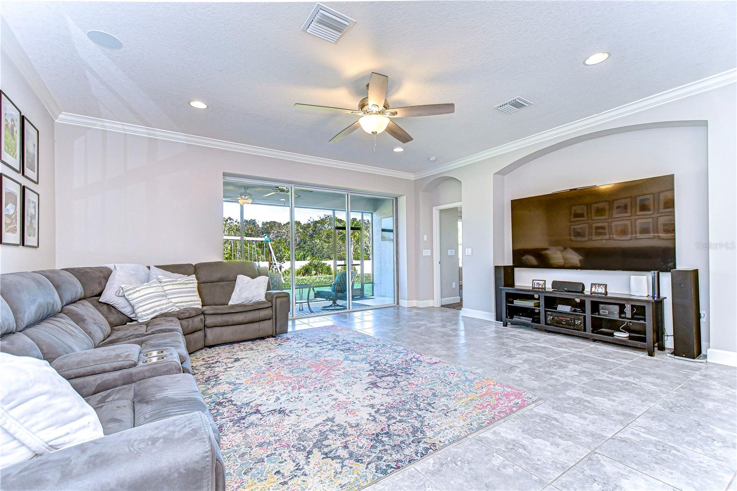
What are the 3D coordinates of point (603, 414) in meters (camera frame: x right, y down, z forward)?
(1.58, 1.14, 2.19)

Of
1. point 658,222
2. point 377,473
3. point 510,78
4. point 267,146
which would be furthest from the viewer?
point 267,146

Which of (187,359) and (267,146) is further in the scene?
(267,146)

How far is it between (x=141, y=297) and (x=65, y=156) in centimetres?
193

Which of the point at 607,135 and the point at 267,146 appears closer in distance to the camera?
the point at 607,135

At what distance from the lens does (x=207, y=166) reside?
468cm

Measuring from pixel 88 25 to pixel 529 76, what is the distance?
3484mm

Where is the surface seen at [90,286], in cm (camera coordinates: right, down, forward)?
(-270, 40, 317)

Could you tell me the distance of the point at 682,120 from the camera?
11.0 ft

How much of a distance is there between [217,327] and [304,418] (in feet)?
6.95

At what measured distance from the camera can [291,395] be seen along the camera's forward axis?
8.43ft

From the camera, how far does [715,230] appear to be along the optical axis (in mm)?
3152

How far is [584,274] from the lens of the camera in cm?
440

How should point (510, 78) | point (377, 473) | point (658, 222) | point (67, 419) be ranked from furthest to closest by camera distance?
point (658, 222)
point (510, 78)
point (377, 473)
point (67, 419)

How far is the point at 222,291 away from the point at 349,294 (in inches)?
98.0

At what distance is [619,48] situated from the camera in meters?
2.58

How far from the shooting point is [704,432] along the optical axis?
6.48 feet

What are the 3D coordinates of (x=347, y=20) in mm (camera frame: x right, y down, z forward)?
(-141, -1520, 2201)

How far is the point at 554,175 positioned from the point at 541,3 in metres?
3.09

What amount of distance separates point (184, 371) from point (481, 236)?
180 inches

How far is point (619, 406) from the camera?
90.7 inches

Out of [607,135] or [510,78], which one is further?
[607,135]

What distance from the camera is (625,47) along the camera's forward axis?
101 inches
